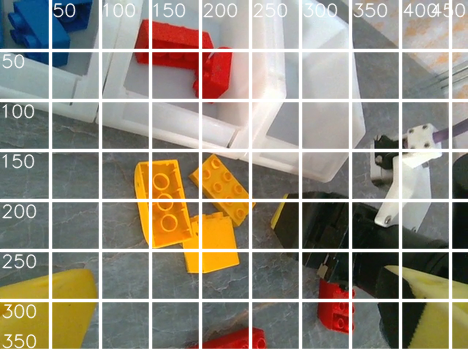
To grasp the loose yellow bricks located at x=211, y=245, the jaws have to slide left.
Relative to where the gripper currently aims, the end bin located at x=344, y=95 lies 119 mm right and 15 mm up.
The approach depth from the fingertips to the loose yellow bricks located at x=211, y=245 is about 104 mm.
